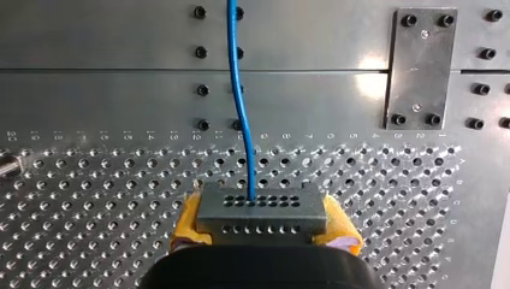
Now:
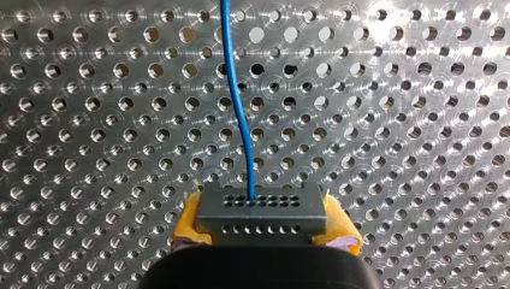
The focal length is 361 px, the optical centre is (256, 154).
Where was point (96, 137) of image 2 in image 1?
[133, 226]
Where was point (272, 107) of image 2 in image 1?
hidden
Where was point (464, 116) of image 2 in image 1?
[380, 212]
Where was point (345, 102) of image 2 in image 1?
hidden
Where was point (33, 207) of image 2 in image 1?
[84, 274]
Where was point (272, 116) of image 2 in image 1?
hidden
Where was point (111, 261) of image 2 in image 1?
out of view
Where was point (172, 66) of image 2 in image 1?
[187, 181]
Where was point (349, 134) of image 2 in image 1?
hidden
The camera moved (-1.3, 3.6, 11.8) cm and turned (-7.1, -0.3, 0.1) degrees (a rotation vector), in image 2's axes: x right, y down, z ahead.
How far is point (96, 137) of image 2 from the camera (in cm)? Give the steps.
Same point in image 1: (133, 226)
Lens distortion: small
Without the rotation = (133, 226) rotated by (7.1, 0.3, -0.1) degrees = (137, 181)
Disparity in y = 181 - 137 = 44 px
Pixels from centre = 181 - 154 = 27 px
Depth = (focal length * move down - pixels from centre * move ahead) / disparity = (361 * 3.6 - 27 * 11.8) / 44 = (1299.6 - 318.6) / 44 = 981 / 44 = 22.3 cm
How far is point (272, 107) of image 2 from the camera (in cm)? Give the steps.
Same point in image 1: hidden, so can't triangulate
Depth ≈ 22.5 cm
